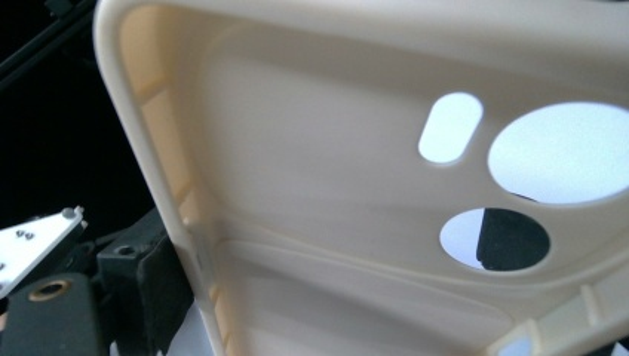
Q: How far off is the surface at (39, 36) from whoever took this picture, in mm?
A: About 769 millimeters
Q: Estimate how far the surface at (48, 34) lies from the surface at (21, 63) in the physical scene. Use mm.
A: About 91 millimeters
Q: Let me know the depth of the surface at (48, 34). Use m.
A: About 0.775 meters
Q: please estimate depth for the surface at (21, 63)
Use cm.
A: About 76.5 centimeters
